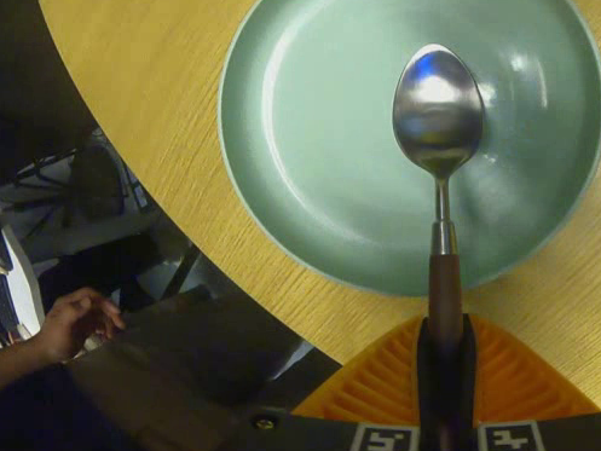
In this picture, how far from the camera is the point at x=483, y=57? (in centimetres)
16.6 cm
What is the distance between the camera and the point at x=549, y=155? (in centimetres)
16.0 cm
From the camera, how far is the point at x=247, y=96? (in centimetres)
22.0 cm
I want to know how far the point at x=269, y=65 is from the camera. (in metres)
0.214 m
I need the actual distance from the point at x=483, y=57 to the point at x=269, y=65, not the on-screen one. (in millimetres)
121 mm
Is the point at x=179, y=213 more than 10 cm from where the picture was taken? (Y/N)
Y
